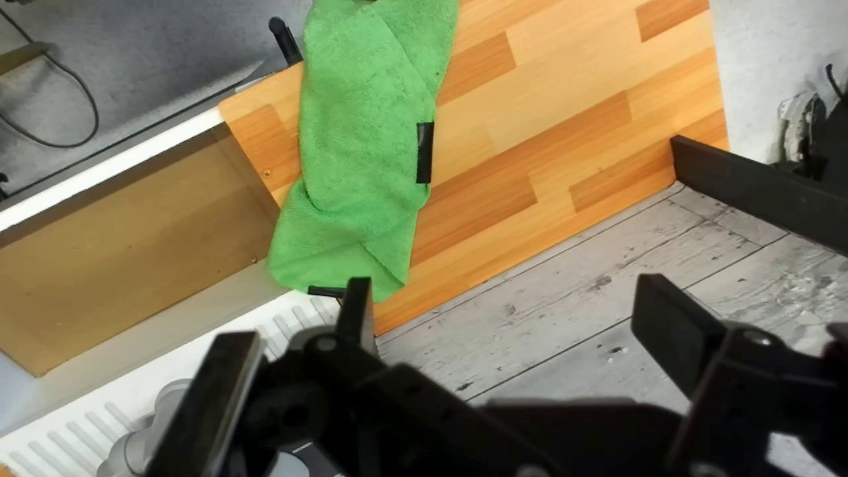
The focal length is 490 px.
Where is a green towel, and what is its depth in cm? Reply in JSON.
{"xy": [378, 44], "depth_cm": 35.1}
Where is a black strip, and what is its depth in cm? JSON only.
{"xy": [778, 196], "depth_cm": 33.8}
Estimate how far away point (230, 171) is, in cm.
46.2
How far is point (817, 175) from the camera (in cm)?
107.7
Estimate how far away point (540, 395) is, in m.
0.320
